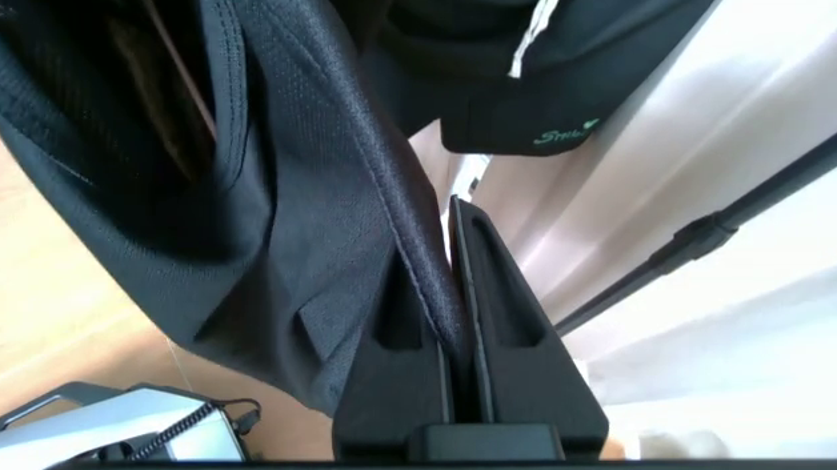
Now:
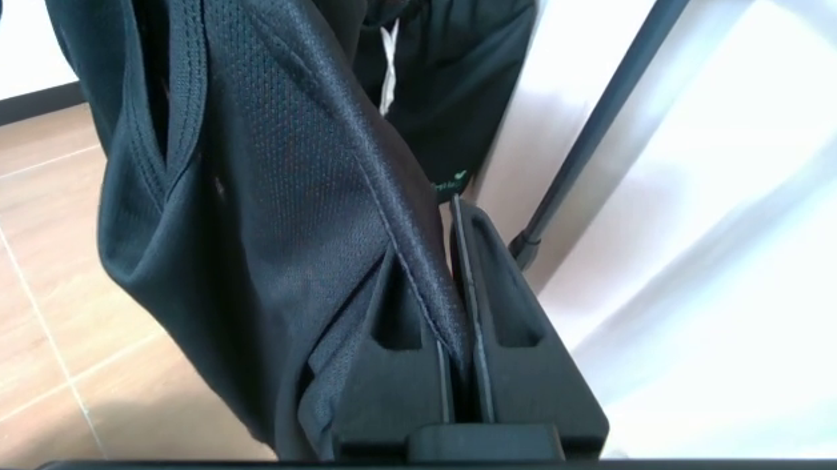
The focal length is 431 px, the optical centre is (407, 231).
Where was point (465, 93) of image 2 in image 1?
[631, 24]
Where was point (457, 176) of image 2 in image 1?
[586, 125]
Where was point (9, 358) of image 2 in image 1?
[92, 275]
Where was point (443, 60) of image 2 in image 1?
out of view
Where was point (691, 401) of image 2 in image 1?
[835, 410]
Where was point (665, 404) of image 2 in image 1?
[796, 405]
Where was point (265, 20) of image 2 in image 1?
on the gripper
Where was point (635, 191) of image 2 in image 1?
out of view
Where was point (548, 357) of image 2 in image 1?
on the gripper
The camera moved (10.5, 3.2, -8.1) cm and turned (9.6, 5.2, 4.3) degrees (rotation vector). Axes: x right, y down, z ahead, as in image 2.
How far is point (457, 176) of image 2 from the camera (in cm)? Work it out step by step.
Match in image 1: (586, 125)
Lens distortion: small
Corrected for the turn = (586, 125) rotated by (-9.6, -5.2, -4.3) degrees = (532, 190)
Parallax in x = 532 − 457 = 75 px
Pixels from centre = 532 − 407 = 125 px
Depth = (focal length × move right − pixels from centre × move ahead) / parallax = (431 × 10.5 − 125 × (-8.1)) / 75 = (4525.5 − (-1012.5)) / 75 = 5538 / 75 = 73.8 cm
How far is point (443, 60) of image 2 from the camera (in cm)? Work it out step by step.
Match in image 1: out of view, so can't triangulate
Depth by eye ≈ 57.1 cm
